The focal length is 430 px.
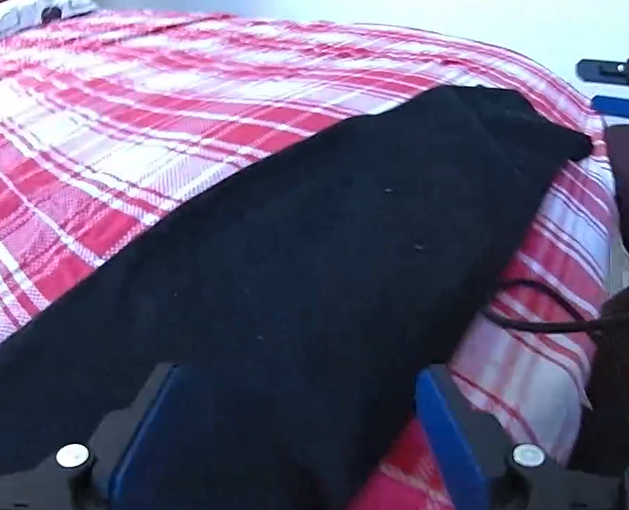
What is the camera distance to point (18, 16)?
0.983 metres

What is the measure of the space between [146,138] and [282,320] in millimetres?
235

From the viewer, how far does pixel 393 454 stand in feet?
0.505

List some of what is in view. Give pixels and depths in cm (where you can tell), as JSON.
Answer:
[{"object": "pants", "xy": [243, 288], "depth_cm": 18.8}, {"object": "black cable", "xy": [553, 328]}]

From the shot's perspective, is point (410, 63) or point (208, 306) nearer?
point (208, 306)

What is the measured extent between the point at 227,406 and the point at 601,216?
0.344 m

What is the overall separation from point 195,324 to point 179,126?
0.744 ft

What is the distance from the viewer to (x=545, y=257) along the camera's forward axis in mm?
246

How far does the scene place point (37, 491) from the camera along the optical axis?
0.182ft

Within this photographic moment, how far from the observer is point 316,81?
41.3 centimetres

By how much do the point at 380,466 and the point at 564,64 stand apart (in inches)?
64.64

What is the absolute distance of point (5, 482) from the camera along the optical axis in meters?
0.058

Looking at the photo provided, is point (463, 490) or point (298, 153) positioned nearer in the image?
point (463, 490)

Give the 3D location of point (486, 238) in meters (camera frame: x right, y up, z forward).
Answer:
(0.098, 0.010, 0.230)

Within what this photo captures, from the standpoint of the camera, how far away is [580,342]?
20.2cm

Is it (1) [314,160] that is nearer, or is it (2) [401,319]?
(2) [401,319]

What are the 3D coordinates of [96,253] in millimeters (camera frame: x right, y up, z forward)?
(-127, 1, 225)

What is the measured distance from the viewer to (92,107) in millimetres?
409
